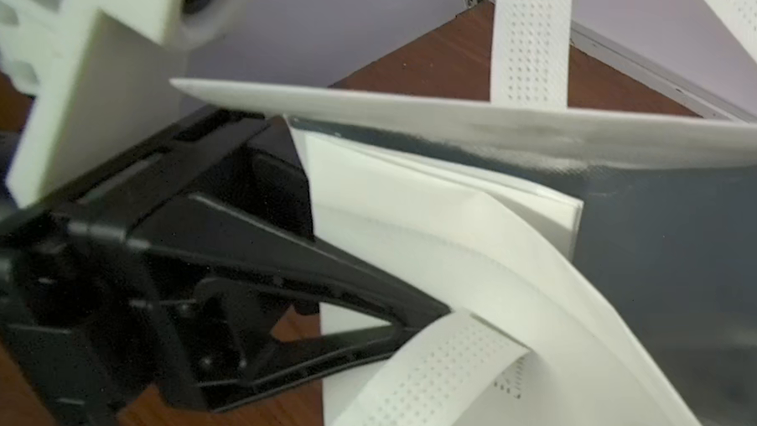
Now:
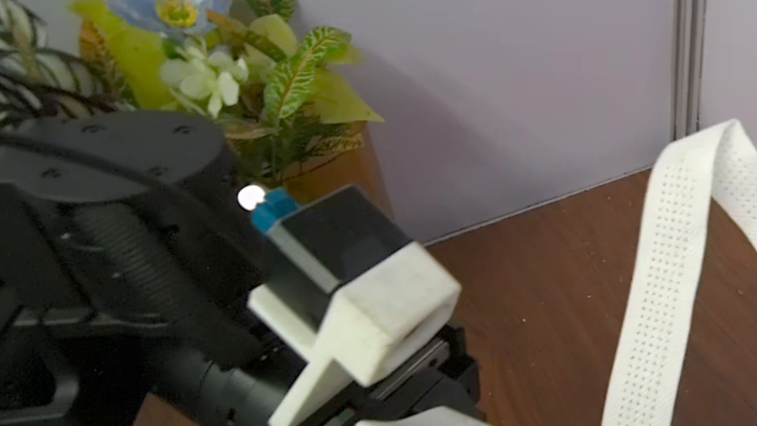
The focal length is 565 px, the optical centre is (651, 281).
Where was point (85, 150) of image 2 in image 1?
moved
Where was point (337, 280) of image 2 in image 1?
moved
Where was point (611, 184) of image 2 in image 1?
[402, 49]
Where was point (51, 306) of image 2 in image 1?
moved
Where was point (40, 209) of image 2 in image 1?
moved
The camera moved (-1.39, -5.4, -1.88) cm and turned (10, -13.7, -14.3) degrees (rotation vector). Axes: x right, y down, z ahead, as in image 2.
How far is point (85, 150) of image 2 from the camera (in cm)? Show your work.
In image 1: it moved, so can't triangulate
Depth ≈ 18.7 cm
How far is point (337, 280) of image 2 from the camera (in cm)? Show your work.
In image 1: it moved, so can't triangulate
Depth ≈ 16.3 cm
